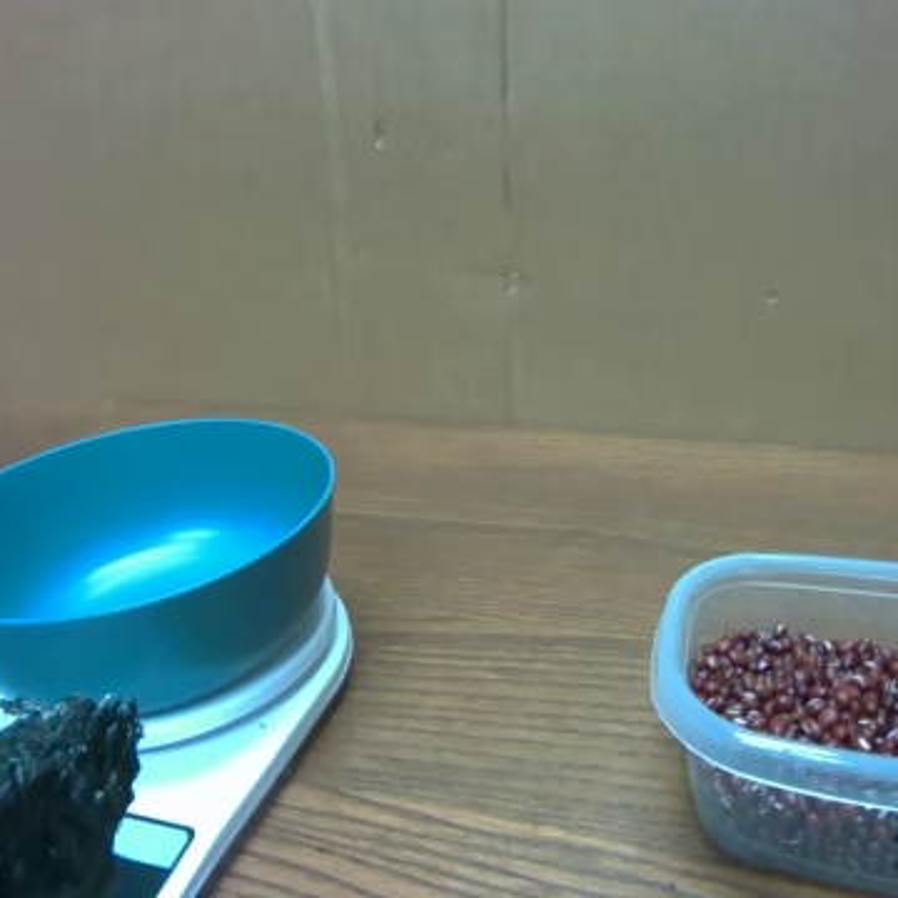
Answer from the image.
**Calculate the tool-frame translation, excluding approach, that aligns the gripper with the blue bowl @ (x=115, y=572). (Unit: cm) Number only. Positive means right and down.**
-20.7, 15.0

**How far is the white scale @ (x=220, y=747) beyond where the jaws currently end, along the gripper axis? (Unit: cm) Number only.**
16.8

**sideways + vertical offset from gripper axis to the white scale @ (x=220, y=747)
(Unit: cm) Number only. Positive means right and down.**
-12.5, 17.0

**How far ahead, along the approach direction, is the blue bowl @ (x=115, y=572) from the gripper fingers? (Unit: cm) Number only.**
26.1

